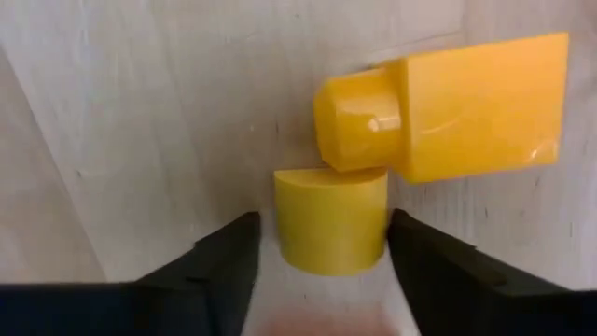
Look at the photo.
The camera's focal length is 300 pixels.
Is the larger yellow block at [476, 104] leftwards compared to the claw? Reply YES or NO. NO
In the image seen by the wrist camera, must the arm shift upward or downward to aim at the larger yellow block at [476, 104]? Up
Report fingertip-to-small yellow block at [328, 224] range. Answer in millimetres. Approximately 27 mm
